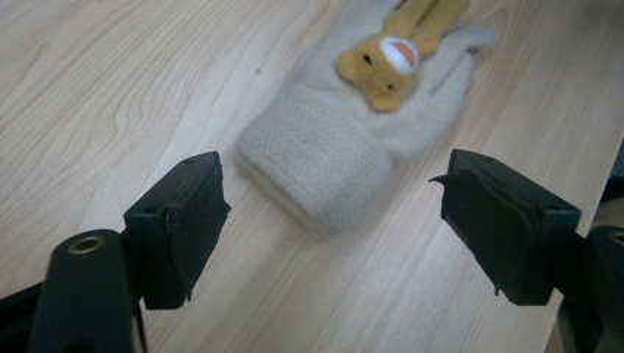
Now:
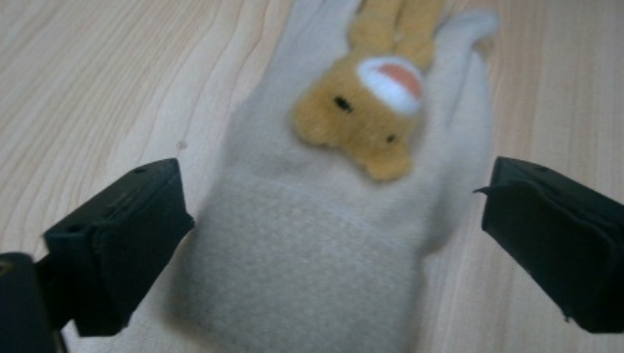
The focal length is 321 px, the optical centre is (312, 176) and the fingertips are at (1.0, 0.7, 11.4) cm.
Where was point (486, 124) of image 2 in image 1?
[459, 100]
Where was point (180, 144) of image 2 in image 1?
[257, 71]
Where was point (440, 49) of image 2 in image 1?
[444, 46]
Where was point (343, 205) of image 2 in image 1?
[354, 116]
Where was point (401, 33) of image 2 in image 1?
[419, 29]
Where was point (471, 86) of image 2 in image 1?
[457, 74]
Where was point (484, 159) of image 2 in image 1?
[450, 120]
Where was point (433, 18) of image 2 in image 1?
[445, 24]
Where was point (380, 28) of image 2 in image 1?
[405, 22]
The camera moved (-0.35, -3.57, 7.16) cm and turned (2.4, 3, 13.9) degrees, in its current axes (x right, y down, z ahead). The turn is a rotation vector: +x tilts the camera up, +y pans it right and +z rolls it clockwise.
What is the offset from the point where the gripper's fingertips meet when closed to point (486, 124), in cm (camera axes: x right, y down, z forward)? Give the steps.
Match in image 1: (459, 100)
Lens distortion: small
Corrected for the turn = (459, 100) rotated by (-2.4, -3, -13.9) degrees = (418, 85)
Disparity in x = 418 - 486 = -68 px
Pixels from centre = 418 - 312 = 106 px
Depth = (focal length * move right - pixels from centre * move ahead) / disparity = (321 * (-0.35) - 106 * 7.16) / (-68) = (-112.35 - 758.96) / (-68) = -871.31 / (-68) = 12.8 cm
Right of the camera = (x - centre x) * depth / focal length = (486 - 312) * 12.8 / 321 = 6.9 cm
Down from the camera = (y - centre y) * depth / focal length = (124 - 176) * 12.8 / 321 = -2.1 cm
Offset = (right, down, depth) - fingertips = (6.9, -2.1, 12.8) - (1.0, 0.7, 11.4) = (5.9, -2.8, 1.4) cm
Between the fingers? no
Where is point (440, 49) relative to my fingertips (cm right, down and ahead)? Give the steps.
Match in image 1: (444, 46)
Lens distortion: small
Corrected for the turn = (444, 46) rotated by (-2.4, -3, -13.9) degrees = (391, 39)
Disparity in x = 391 - 440 = -49 px
Pixels from centre = 391 - 312 = 79 px
Depth = (focal length * move right - pixels from centre * move ahead) / disparity = (321 * (-0.35) - 79 * 7.16) / (-49) = (-112.35 - 565.64) / (-49) = -677.99 / (-49) = 13.8 cm
Right of the camera = (x - centre x) * depth / focal length = (440 - 312) * 13.8 / 321 = 5.5 cm
Down from the camera = (y - centre y) * depth / focal length = (49 - 176) * 13.8 / 321 = -5.5 cm
Offset = (right, down, depth) - fingertips = (5.5, -5.5, 13.8) - (1.0, 0.7, 11.4) = (4.5, -6.2, 2.4) cm
Between the fingers? no
